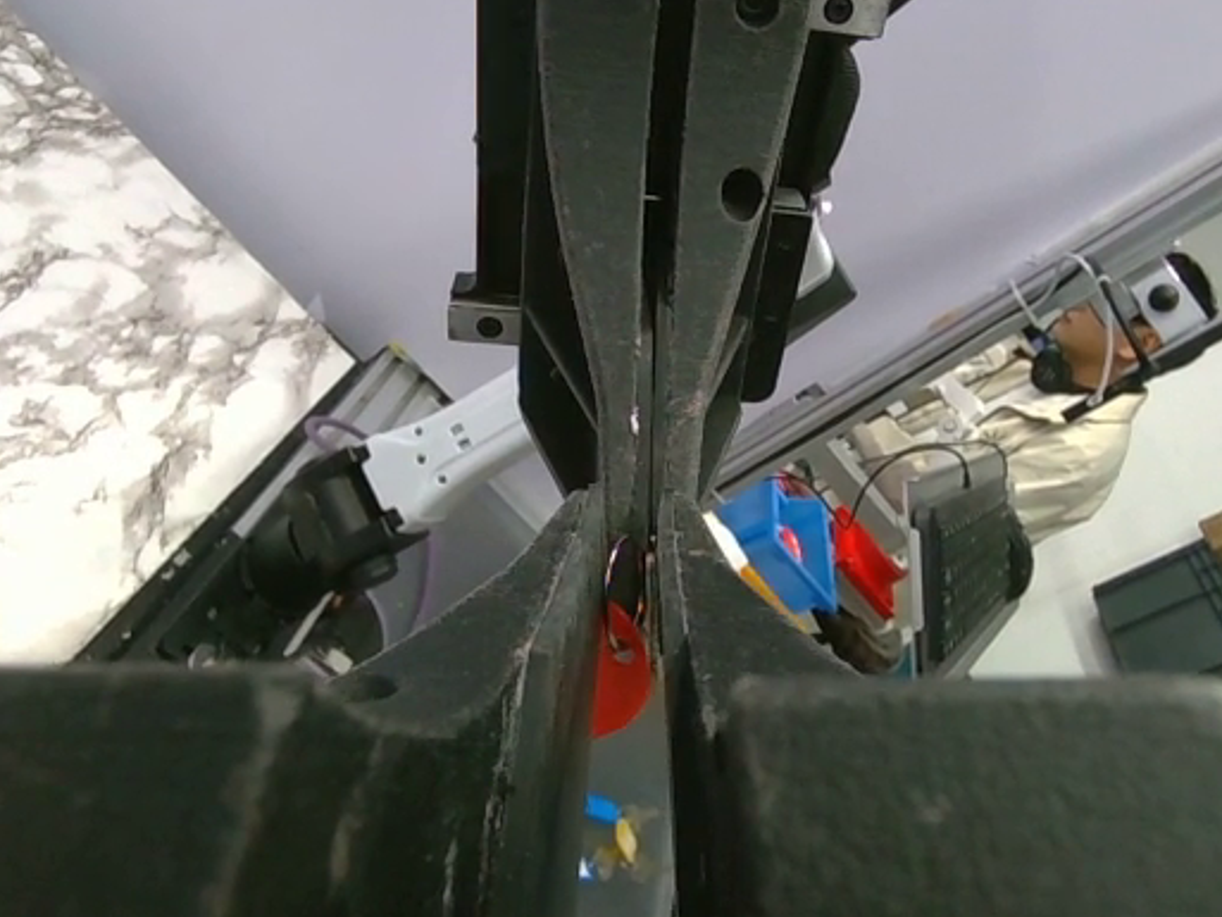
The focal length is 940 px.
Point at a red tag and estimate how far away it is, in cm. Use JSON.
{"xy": [625, 677], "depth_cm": 14.4}
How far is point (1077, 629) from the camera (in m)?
2.736
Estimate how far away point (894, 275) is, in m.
0.813
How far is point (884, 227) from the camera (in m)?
0.792
